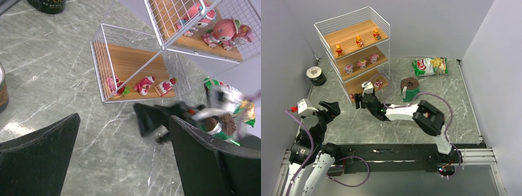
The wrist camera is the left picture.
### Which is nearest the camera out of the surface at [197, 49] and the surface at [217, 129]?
surface at [197, 49]

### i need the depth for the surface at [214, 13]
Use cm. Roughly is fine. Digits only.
26

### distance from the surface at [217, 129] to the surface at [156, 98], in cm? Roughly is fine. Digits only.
21

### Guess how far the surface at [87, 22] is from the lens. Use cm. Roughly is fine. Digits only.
51

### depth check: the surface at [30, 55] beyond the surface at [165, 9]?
Yes.

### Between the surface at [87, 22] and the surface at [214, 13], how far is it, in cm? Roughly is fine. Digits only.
39

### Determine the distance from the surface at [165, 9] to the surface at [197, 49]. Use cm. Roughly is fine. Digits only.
10

